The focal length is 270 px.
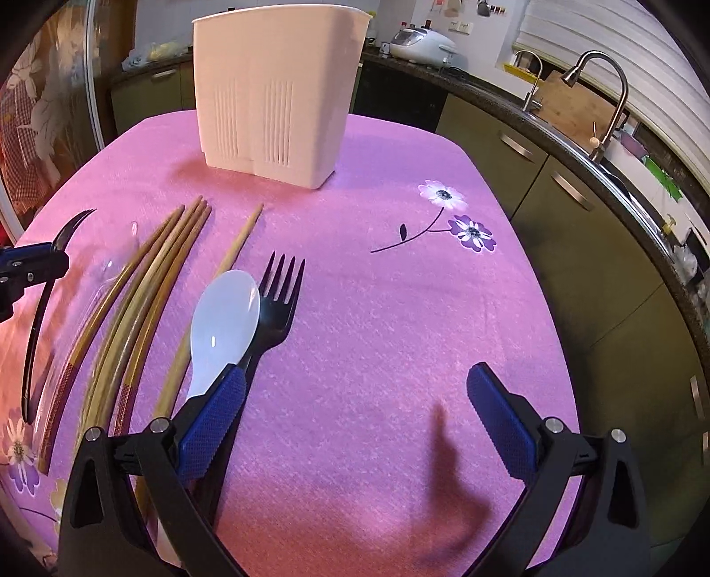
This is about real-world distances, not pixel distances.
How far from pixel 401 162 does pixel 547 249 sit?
0.51m

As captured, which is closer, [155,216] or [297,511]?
[297,511]

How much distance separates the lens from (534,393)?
144 millimetres

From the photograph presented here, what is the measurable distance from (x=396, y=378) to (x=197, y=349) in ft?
0.34

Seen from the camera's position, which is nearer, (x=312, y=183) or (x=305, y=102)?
(x=305, y=102)

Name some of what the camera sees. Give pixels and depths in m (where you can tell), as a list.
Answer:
- rice cooker (422, 42)
- sink faucet (624, 95)
- white spoon (223, 320): 0.128 m

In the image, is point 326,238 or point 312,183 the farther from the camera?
point 312,183

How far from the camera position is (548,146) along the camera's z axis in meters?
0.46

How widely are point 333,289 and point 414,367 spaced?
6.7 centimetres

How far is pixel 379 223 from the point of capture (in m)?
0.21

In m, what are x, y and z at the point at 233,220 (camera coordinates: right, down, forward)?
(-0.090, -0.055, 0.188)

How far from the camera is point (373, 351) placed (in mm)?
146

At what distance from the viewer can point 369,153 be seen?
291 mm

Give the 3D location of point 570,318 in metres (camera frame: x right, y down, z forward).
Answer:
(0.553, 0.064, 0.527)

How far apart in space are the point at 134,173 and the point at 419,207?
1.034 feet

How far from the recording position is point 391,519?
93mm

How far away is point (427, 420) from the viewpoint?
127 millimetres

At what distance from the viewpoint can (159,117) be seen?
0.33 m
